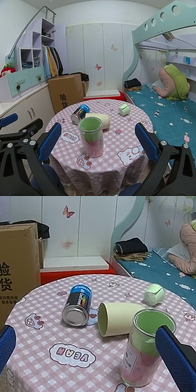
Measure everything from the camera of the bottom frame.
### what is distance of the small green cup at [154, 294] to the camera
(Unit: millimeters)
505mm from the camera.

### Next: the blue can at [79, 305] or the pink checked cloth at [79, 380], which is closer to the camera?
The pink checked cloth is nearer.

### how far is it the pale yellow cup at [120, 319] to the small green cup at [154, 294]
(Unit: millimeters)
The distance is about 187mm.

